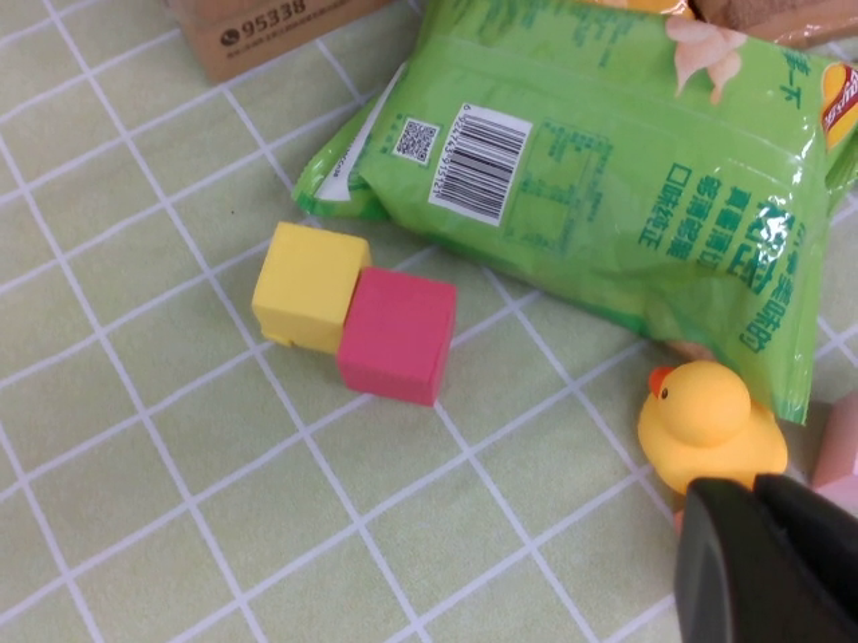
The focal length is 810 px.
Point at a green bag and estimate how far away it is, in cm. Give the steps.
Location: (648, 166)
Edge pixels: (406, 63), (826, 246)
Size in the image = sqrt((826 - 406)^2 + (246 - 63)^2) = 458 px
True size ≈ 17.5 cm
Distance from the camera = focal length * true size / size in the image = 810 * 17.5 / 458 = 30.9 cm
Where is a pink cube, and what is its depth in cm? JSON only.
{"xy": [397, 334], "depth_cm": 29.3}
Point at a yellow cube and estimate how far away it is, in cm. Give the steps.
Location: (311, 268)
Edge pixels: (289, 345), (328, 230)
Size in the image = sqrt((328 - 289)^2 + (345 - 230)^2) = 121 px
True size ≈ 5.0 cm
Distance from the camera = focal length * true size / size in the image = 810 * 5.0 / 121 = 33.5 cm
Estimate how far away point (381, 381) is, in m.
0.302
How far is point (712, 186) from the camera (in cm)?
28.1
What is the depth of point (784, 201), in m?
0.281
